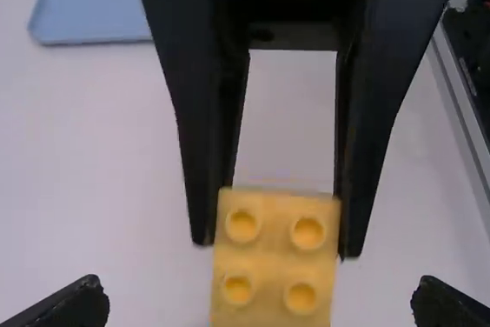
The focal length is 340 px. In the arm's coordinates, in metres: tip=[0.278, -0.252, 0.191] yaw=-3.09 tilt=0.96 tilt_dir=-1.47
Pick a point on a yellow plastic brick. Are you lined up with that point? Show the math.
Yellow plastic brick: pixel (276, 238)
Where the gripper would land, going straight down: (257, 295)
Error right in the picture ≈ 0.005 m
Error up in the picture ≈ 0.009 m
Picture right, in the arm's axes = (cos(yaw), sin(yaw)) = (cos(-3.09), sin(-3.09)) = (-0.999, -0.052)
Picture up, in the arm's axes = (-sin(yaw), cos(yaw)) = (0.052, -0.999)
Move = error right × picture right + error up × picture up = 0.005 × (-0.999, -0.052) + 0.009 × (0.052, -0.999) = (-0.005, -0.009) m
Target = tip + move = (0.278, -0.252) + (-0.005, -0.009) = (0.273, -0.261) m
Length of the move = √((-0.005)² + (-0.009)²) = 0.010 m
Lined up (within 0.02 m)? 0.010 < 0.02, so yes
